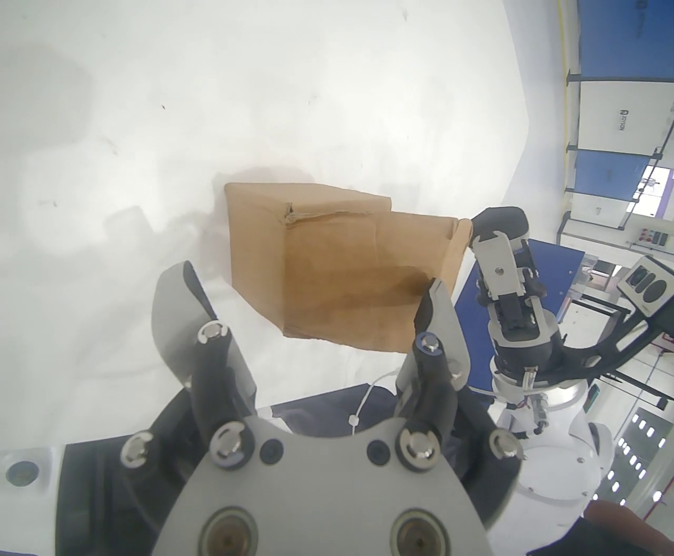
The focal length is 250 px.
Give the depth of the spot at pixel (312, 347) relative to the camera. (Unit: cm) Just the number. 29.7
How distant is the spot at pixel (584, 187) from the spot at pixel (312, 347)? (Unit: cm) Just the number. 595.0
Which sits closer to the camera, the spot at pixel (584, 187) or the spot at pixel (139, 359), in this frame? spot at pixel (139, 359)
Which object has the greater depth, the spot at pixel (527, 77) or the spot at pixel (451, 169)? spot at pixel (527, 77)
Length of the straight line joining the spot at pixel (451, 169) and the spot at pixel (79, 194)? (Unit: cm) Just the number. 41.8
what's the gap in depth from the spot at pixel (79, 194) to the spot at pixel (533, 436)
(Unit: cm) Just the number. 8.8
